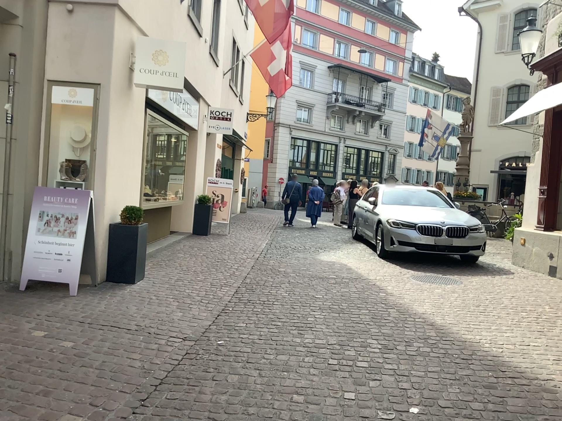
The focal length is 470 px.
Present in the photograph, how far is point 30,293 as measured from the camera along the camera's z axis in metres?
4.89

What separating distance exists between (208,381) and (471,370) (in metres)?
1.90

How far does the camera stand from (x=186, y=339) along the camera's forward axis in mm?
3934

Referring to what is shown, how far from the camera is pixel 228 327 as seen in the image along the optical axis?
4336 millimetres

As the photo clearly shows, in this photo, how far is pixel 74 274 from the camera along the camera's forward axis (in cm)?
488

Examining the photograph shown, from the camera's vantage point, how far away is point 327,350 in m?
3.79

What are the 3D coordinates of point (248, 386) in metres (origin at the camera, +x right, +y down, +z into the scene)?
(-0.19, 1.17, 3.11)

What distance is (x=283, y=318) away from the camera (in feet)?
15.3

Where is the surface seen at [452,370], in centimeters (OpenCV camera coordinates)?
(128, 117, 341)

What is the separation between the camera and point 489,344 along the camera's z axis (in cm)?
399

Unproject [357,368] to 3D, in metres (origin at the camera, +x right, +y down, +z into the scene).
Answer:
(0.60, 1.16, 3.44)

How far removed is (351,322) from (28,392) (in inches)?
112

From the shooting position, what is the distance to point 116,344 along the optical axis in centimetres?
370

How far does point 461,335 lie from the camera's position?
4.21 meters
